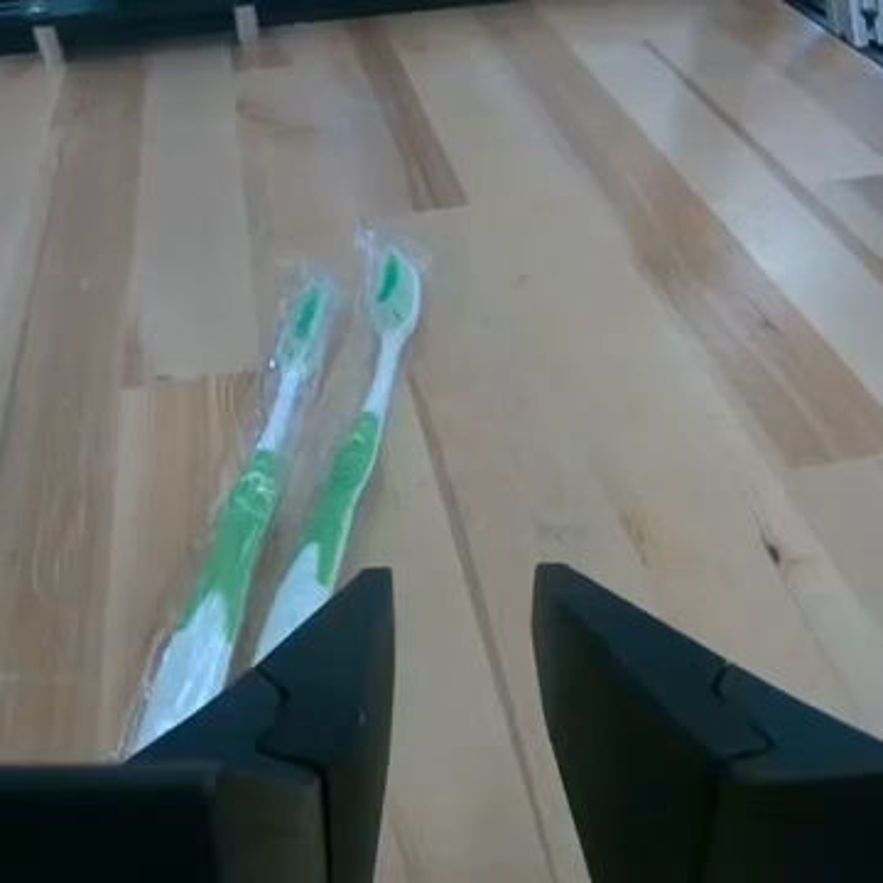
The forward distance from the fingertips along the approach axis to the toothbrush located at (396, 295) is 16cm.
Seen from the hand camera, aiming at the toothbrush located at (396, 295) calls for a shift up.
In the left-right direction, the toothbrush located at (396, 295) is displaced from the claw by 1cm to the left.
